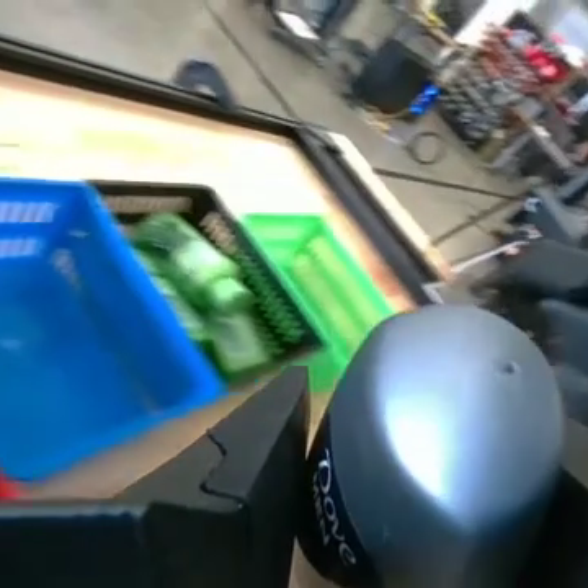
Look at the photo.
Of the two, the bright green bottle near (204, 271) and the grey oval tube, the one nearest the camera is the grey oval tube.
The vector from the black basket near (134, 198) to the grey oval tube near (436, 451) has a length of 34.0 centimeters.
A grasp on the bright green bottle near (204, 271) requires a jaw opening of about 3.5 centimeters.
